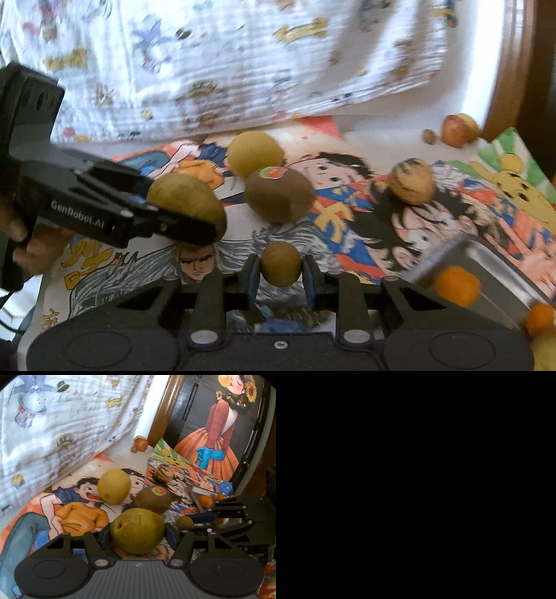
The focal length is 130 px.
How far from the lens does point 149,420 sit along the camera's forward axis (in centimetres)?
57.7

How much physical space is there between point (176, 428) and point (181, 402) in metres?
0.198

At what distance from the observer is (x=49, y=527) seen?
12.7 centimetres

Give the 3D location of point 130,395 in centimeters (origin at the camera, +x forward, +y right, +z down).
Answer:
(29.7, -2.4, -29.4)

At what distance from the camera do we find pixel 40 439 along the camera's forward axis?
0.095m

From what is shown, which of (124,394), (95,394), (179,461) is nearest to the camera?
(95,394)

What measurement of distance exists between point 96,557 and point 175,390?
27.98 inches

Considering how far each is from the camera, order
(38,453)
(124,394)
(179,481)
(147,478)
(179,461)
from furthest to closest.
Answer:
(179,461)
(179,481)
(147,478)
(124,394)
(38,453)

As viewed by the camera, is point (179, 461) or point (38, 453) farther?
point (179, 461)

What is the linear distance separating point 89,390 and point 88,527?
0.189m

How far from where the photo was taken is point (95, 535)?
103 millimetres

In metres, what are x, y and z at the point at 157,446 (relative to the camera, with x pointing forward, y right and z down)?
(0.609, 0.097, -0.244)

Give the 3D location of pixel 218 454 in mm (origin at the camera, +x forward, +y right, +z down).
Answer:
(821, 622, -309)

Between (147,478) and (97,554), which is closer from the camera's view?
(97,554)

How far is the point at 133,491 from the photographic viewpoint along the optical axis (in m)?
0.266

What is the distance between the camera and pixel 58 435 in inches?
4.72

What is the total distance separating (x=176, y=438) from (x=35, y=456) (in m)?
0.868

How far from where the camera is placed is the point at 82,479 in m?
0.235

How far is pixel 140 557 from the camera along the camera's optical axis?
0.145 m

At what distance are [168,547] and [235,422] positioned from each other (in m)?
1.061

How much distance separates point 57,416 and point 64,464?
75 millimetres

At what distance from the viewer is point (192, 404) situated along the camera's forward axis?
25.54 inches

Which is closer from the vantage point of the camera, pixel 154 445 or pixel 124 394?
pixel 124 394
